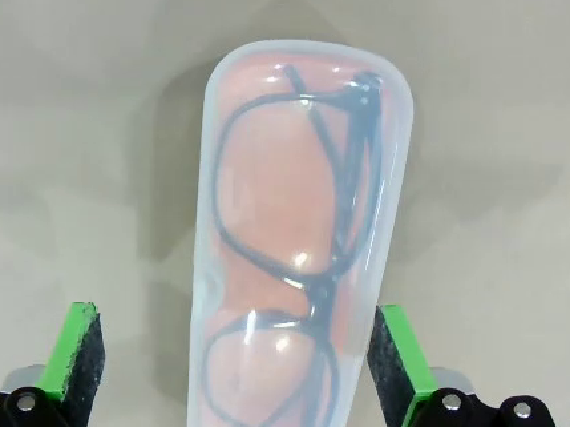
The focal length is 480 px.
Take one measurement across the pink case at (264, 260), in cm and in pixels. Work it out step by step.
Physical span ≈ 7.0 cm
Edge pixels: (192, 256), (385, 269)
Apparent span = sqrt((385 - 192)^2 + (269 - 256)^2) = 193 px
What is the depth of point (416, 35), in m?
0.15
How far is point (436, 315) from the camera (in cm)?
18.2
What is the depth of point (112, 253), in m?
0.17
